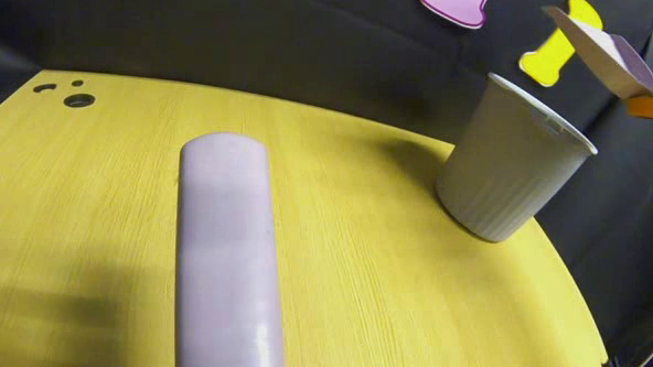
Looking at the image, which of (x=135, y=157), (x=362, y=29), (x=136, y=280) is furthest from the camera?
(x=362, y=29)

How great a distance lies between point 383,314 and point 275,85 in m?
0.511

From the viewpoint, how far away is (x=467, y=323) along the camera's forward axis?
1.297ft

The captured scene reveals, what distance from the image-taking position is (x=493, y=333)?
399 millimetres

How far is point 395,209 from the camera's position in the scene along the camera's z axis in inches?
20.81

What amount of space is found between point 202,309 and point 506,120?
0.518 meters

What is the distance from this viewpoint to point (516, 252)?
1.901 feet

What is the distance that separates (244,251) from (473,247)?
0.501m

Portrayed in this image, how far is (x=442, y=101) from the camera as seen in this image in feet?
2.363

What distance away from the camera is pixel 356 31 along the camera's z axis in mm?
597

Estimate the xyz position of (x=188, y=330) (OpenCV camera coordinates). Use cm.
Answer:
(-4.3, 5.5, 9.9)

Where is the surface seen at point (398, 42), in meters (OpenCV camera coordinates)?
(0.155, -0.305, 0.626)

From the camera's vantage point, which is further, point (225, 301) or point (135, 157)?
point (135, 157)

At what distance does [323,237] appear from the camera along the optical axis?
0.424 m

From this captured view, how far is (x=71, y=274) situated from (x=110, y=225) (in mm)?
81

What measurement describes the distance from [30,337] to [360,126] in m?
0.708

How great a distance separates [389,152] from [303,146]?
7.64 inches

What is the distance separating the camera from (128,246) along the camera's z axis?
30.5cm

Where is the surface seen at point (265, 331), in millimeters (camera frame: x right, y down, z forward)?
(-18, 56, 106)

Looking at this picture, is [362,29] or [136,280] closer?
[136,280]

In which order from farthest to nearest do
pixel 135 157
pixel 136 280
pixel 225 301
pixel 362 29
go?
pixel 362 29 > pixel 135 157 > pixel 136 280 > pixel 225 301

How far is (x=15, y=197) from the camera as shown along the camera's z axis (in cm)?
28.7

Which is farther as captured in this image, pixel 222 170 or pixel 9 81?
pixel 9 81
